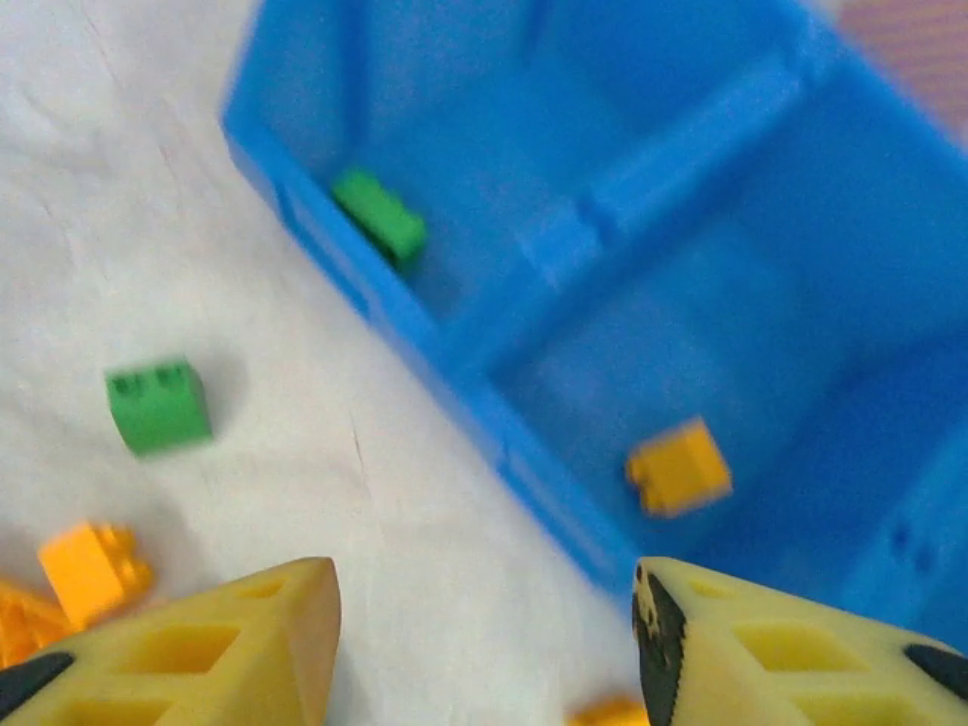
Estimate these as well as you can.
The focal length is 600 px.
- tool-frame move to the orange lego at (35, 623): 0.16 m left / 0.11 m down / 0.08 m forward
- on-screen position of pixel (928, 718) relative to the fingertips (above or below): below
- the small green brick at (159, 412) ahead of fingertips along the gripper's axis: 0.14 m
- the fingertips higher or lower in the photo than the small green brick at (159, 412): lower
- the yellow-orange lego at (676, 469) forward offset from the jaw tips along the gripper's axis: 0.16 m
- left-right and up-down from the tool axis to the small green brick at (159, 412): 0.13 m left / 0.05 m down
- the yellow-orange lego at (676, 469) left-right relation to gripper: right
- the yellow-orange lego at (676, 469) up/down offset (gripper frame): 0.09 m down
